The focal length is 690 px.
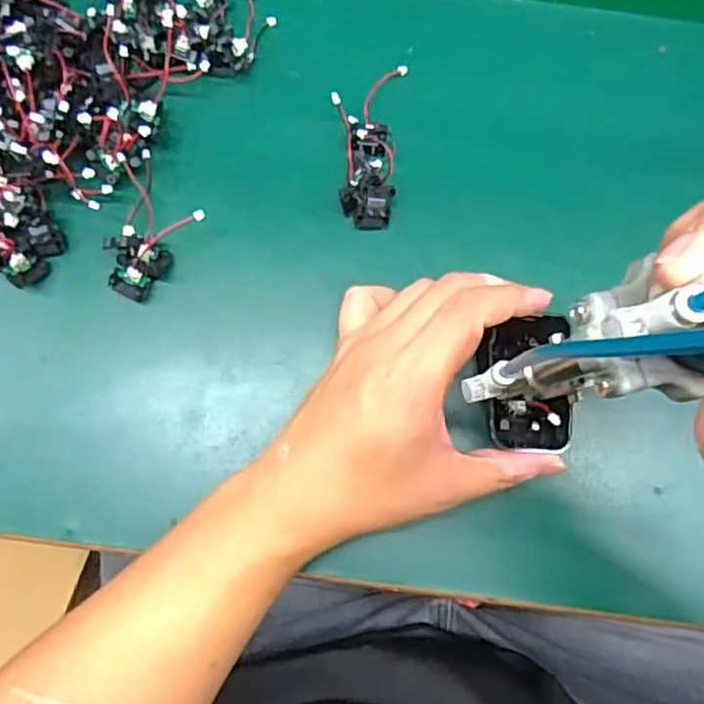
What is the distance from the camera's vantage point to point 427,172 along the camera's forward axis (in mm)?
394

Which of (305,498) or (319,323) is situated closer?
(305,498)

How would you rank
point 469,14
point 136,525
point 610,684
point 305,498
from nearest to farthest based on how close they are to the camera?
point 305,498
point 136,525
point 469,14
point 610,684

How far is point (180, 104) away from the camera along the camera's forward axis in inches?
15.65

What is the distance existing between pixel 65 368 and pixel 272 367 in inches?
4.45

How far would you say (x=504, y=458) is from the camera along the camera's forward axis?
32.9 centimetres

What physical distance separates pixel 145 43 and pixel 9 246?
0.136 meters

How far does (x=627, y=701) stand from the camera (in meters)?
0.460

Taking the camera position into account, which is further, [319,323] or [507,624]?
[507,624]

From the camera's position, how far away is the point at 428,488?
0.321 m

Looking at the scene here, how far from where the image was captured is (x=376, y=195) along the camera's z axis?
377mm

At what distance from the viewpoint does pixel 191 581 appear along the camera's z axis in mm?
310

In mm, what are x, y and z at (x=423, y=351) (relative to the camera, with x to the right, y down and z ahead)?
(32, 0, 305)

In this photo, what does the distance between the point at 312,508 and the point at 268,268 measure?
0.478 feet

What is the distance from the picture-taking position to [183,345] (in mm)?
384

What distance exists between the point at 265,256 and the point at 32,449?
16.2 cm

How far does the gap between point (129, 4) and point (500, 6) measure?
216mm

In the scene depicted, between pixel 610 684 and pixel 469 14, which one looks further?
pixel 610 684

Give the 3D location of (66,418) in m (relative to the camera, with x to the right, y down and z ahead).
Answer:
(-0.154, 0.036, 0.376)

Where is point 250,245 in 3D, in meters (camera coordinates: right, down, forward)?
(-0.058, -0.061, 0.392)

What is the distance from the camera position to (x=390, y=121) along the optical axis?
397 millimetres

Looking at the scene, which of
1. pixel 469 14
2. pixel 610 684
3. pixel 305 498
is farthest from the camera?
pixel 610 684

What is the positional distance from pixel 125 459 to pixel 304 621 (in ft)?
0.653
